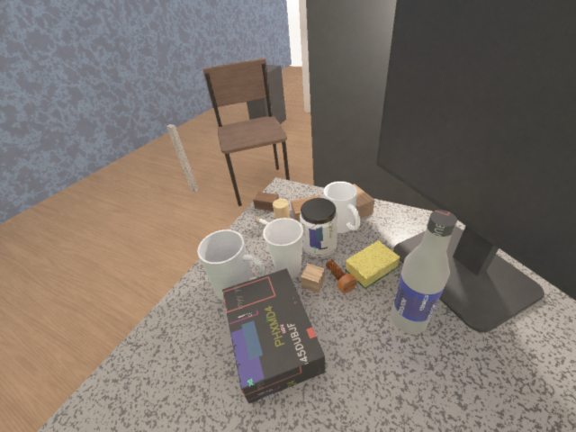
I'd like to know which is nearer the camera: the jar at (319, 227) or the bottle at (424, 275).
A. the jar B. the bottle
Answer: B. the bottle
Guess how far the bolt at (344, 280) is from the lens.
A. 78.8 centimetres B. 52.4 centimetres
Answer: B. 52.4 centimetres
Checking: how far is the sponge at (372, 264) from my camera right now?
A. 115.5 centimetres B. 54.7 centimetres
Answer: B. 54.7 centimetres
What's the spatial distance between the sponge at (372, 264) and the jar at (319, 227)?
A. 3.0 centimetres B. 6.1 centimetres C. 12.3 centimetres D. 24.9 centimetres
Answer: C. 12.3 centimetres
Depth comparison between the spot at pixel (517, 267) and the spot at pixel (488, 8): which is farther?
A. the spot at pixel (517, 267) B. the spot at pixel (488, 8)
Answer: A. the spot at pixel (517, 267)
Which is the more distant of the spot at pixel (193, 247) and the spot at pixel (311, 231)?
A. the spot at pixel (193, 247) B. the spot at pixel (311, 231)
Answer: A. the spot at pixel (193, 247)
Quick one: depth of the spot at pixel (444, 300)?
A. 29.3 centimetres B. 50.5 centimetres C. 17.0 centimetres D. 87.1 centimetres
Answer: B. 50.5 centimetres
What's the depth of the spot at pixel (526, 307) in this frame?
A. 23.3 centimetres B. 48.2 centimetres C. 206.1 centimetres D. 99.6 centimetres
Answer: B. 48.2 centimetres
